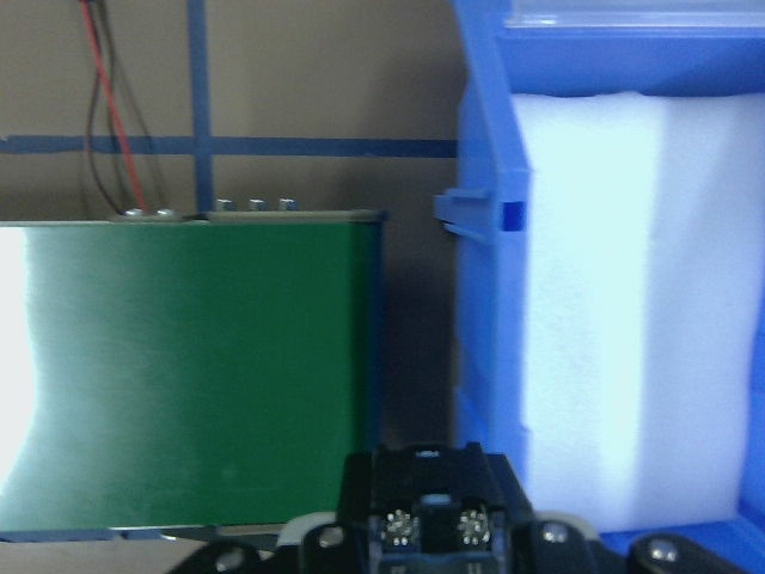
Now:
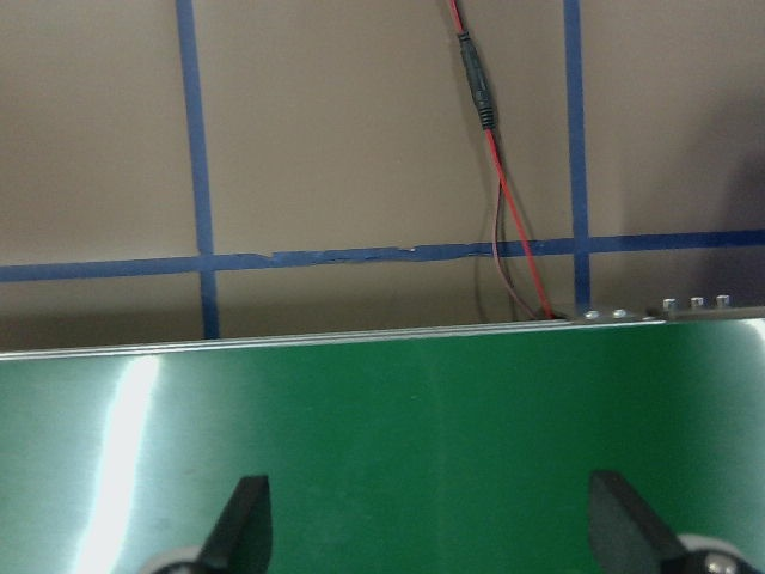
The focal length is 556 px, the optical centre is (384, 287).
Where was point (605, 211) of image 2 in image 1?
[229, 108]
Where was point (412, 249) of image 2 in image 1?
[5, 139]
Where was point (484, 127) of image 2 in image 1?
[80, 0]
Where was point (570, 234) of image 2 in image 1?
[190, 133]
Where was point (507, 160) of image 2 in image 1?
[114, 42]
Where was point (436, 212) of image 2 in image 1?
[34, 98]
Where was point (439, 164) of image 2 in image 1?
[35, 42]
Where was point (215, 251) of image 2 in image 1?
out of view
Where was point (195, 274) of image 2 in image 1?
out of view
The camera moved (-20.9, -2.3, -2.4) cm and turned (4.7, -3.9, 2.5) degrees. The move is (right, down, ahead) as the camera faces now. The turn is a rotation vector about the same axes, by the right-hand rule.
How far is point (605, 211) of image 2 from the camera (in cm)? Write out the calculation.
Same point in image 1: (229, 108)
Lens distortion: small
With the camera's turn undone = (229, 108) rotated by (-4.7, 3.9, -2.5) degrees = (266, 165)
Disparity in x = 266 − 605 = -339 px
Pixels from centre = 266 − 384 = -118 px
Depth = (focal length × move right − pixels from centre × move ahead) ÷ disparity = (556 × (-20.9) − (-118) × (-2.4)) ÷ (-339) = (-11620.4 − 283.2) ÷ (-339) = -11903.6 ÷ (-339) = 35.1 cm
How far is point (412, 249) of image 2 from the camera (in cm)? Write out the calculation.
Same point in image 1: (5, 139)
Lens distortion: small
With the camera's turn undone = (5, 139) rotated by (-4.7, 3.9, -2.5) degrees = (59, 207)
Disparity in x = 59 − 412 = -353 px
Pixels from centre = 59 − 384 = -325 px
Depth = (focal length × move right − pixels from centre × move ahead) ÷ disparity = (556 × (-20.9) − (-325) × (-2.4)) ÷ (-353) = (-11620.4 − 780) ÷ (-353) = -12400.4 ÷ (-353) = 35.1 cm
